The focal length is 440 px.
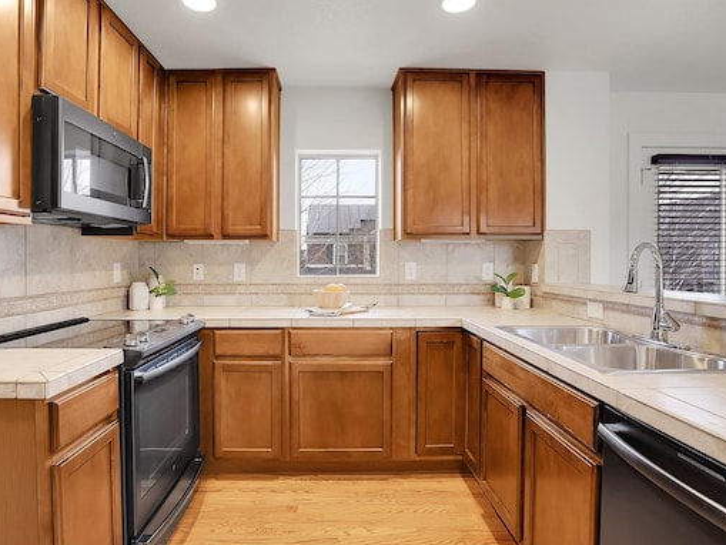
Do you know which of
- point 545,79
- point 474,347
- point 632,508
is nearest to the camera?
point 632,508

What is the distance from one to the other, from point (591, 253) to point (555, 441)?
1.78 meters

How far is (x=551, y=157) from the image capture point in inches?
113

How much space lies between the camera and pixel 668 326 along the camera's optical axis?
1749mm

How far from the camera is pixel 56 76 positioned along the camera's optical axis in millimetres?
1583

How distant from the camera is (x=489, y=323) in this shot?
2.32 metres

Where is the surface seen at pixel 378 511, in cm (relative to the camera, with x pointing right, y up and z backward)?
(7, -117, -217)

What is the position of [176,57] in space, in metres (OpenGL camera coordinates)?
(-1.11, 1.27, -2.50)

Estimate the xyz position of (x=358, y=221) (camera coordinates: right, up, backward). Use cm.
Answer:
(-4, 36, -315)

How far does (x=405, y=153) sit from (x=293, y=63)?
2.87 feet

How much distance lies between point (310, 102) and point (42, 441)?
255cm

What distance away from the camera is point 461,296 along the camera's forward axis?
3.11 m

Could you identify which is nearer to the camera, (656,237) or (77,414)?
(77,414)

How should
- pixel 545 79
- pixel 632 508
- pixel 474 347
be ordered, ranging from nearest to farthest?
pixel 632 508 < pixel 474 347 < pixel 545 79

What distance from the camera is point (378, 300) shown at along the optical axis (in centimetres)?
307

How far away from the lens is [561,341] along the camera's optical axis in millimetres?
2268

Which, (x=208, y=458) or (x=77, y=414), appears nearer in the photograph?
(x=77, y=414)

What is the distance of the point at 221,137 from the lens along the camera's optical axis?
2672mm

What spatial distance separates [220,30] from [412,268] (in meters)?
1.86

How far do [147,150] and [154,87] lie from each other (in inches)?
22.9

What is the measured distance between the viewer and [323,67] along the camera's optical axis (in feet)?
8.80

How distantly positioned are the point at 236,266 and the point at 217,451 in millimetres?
1200

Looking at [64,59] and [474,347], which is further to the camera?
[474,347]
